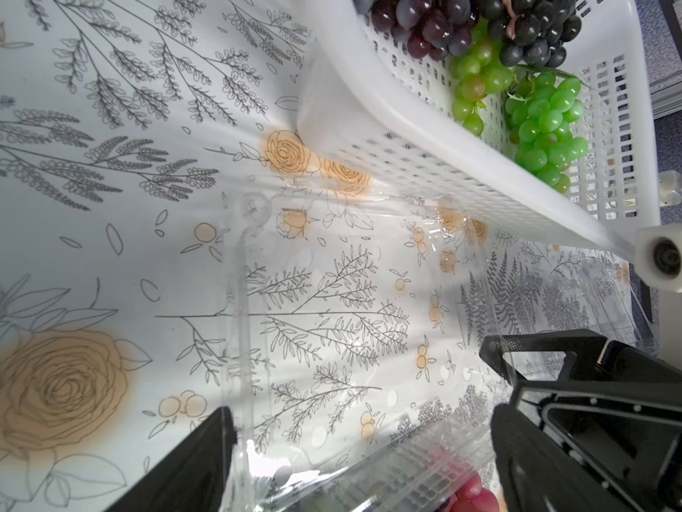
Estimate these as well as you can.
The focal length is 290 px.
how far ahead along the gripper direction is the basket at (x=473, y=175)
4.5 centimetres.

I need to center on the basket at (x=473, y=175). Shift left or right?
Right, no doubt.

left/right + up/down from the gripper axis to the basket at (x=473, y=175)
Go 4.2 centimetres to the right and 6.4 centimetres up.

